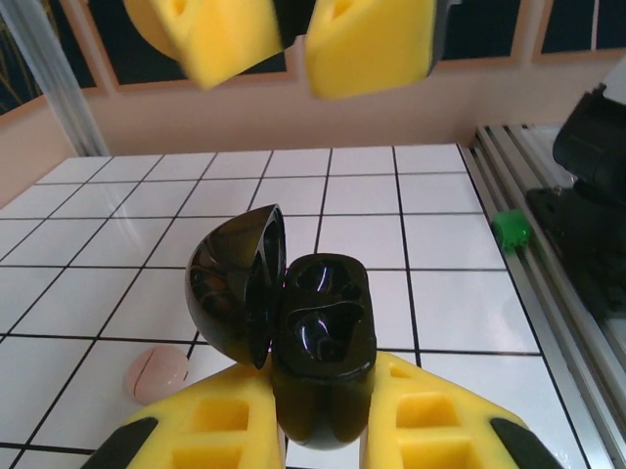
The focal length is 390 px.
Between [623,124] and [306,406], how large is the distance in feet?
1.191

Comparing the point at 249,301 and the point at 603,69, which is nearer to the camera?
the point at 249,301

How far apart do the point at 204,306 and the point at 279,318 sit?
0.051ft

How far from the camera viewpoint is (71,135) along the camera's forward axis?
72.6cm

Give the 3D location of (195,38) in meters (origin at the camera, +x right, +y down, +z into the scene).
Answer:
(-0.030, -0.052, 0.101)

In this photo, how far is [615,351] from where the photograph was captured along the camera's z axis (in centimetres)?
31.2

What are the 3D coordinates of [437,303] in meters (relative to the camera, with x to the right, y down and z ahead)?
(0.120, 0.063, 0.365)

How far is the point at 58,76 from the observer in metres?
0.673

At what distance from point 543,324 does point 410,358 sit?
123 millimetres

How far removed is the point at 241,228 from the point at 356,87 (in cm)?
4.9

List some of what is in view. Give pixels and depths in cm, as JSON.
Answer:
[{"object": "black charging case", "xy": [323, 332], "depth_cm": 8.0}]

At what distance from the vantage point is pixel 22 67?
24.98 inches

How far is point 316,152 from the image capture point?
637 millimetres

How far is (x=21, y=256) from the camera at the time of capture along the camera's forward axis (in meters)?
0.488

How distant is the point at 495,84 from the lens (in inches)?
24.19

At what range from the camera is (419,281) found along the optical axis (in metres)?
0.389

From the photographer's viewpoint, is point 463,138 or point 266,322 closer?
point 266,322

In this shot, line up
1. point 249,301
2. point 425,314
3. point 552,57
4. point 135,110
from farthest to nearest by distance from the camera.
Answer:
point 135,110 > point 552,57 > point 425,314 > point 249,301
